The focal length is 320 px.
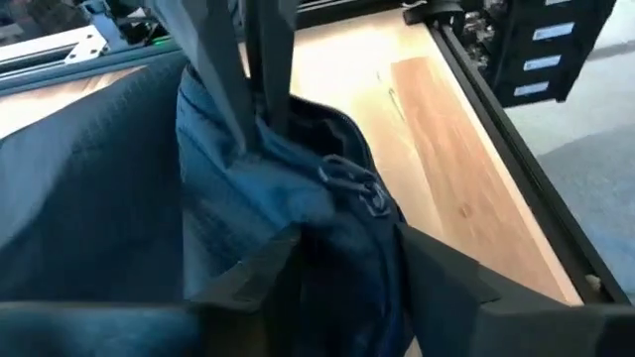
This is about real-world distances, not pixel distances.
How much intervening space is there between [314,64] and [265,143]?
27.4 centimetres

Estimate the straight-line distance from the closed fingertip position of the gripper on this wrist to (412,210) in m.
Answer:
0.120

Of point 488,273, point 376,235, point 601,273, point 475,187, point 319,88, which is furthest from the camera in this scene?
point 319,88

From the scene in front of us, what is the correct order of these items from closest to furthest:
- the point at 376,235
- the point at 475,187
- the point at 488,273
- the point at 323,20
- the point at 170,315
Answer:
the point at 170,315, the point at 488,273, the point at 376,235, the point at 475,187, the point at 323,20

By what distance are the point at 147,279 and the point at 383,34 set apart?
339 millimetres

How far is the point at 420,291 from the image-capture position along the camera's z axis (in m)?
0.082

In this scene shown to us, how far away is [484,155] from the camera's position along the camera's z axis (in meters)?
0.237

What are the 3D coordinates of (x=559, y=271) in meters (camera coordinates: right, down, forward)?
(0.132, 0.049, 0.176)

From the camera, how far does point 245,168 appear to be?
0.370 feet

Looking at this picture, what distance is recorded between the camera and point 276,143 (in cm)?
10.4

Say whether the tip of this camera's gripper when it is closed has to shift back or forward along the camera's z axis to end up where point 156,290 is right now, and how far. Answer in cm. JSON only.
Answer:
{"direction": "forward", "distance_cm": 7.7}

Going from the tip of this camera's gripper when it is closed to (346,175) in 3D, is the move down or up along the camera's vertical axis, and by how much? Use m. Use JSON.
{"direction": "up", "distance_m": 0.021}

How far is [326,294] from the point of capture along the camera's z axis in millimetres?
102

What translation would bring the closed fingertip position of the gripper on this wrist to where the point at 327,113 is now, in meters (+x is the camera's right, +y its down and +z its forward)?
(-0.007, -0.044, 0.007)

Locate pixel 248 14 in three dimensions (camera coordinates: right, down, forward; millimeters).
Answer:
(-25, -58, 111)

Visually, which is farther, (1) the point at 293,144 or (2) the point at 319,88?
(2) the point at 319,88

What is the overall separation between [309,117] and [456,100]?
207 mm

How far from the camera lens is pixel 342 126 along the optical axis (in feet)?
0.378

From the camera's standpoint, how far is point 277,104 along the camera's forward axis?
0.341ft

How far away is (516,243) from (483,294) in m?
0.157

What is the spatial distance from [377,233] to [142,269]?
0.528ft

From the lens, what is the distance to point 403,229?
3.83 inches

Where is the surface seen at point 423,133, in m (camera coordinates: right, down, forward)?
(0.084, -0.040, 0.262)

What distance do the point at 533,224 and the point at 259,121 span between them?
0.598 ft

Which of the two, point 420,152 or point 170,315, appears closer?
point 170,315

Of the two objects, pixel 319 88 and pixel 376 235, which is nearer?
pixel 376 235

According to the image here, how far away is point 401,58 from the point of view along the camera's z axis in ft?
1.091
